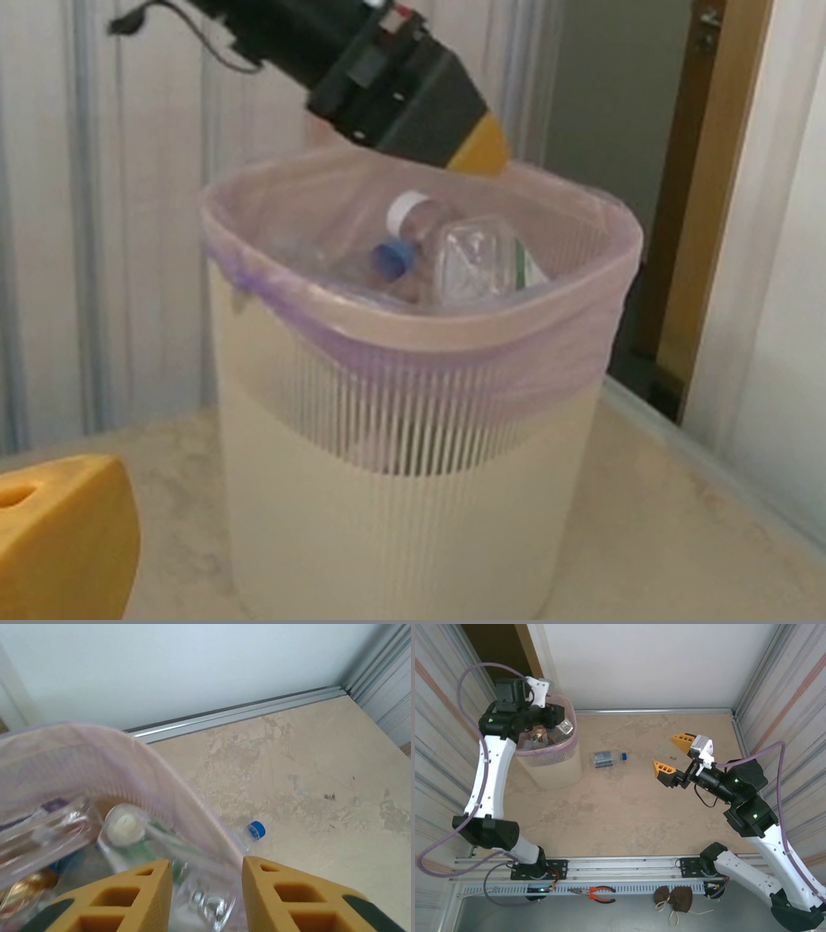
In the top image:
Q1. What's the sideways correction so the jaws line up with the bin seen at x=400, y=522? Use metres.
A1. 0.050 m to the left

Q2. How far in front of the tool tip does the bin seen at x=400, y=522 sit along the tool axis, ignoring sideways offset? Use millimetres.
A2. Approx. 288 mm

